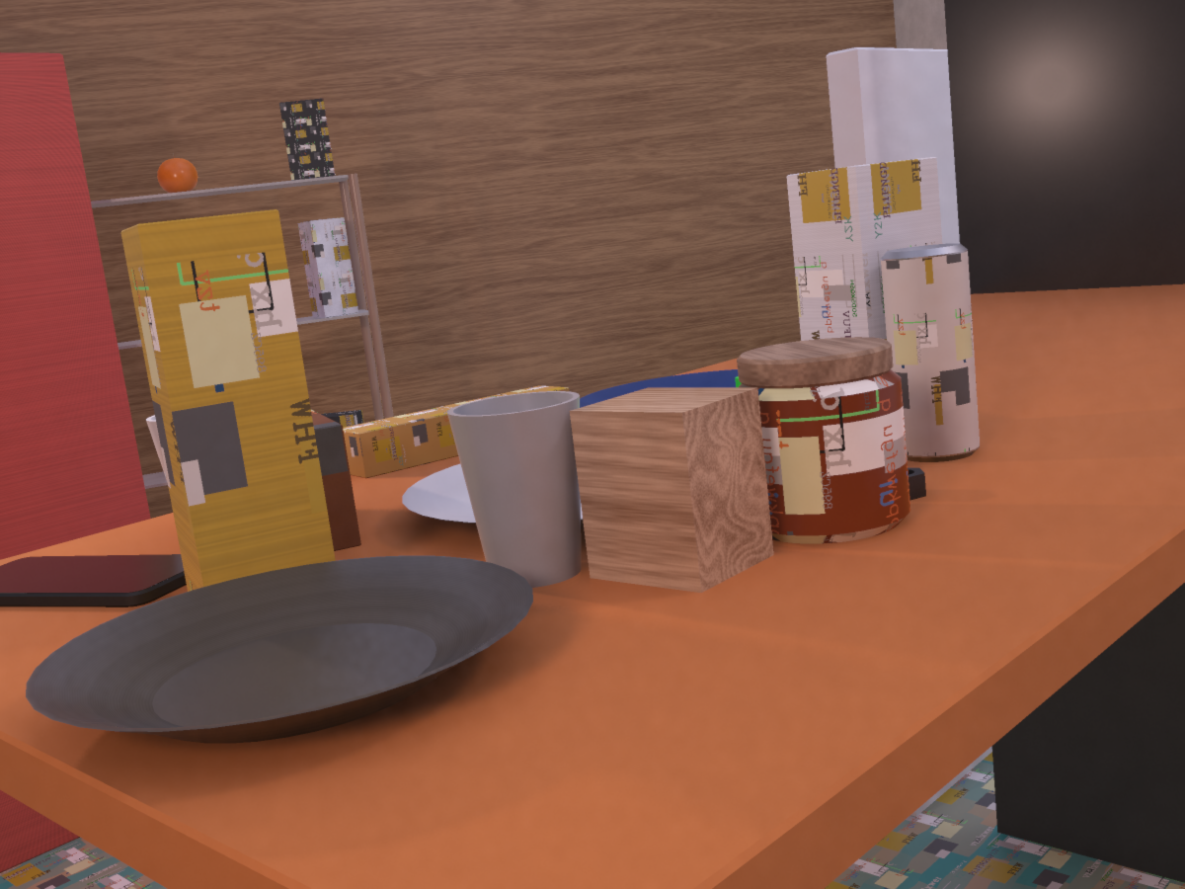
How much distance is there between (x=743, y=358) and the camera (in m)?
0.65

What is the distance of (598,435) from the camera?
23.54 inches

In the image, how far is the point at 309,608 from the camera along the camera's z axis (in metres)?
0.59

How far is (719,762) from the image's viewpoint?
1.317 ft

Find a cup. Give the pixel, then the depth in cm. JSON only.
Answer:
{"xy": [522, 481], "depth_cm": 60.2}

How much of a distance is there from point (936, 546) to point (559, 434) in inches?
7.60

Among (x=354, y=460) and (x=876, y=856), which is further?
(x=876, y=856)

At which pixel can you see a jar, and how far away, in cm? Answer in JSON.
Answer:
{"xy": [830, 438], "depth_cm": 61.6}

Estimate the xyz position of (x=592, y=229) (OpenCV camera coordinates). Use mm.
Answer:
(-2, -688, 3952)

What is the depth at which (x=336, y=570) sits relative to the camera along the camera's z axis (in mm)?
616

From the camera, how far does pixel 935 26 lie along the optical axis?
3.99 meters

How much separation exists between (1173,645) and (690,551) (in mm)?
1393

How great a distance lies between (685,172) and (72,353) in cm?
226.3

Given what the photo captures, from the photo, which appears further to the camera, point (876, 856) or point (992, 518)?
point (876, 856)

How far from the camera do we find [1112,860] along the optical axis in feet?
6.07

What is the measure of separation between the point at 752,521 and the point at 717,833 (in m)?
0.27

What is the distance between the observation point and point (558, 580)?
24.45 inches

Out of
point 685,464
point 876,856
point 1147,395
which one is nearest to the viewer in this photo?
point 685,464

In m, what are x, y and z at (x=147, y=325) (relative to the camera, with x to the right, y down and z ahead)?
(-0.222, -0.059, 0.617)
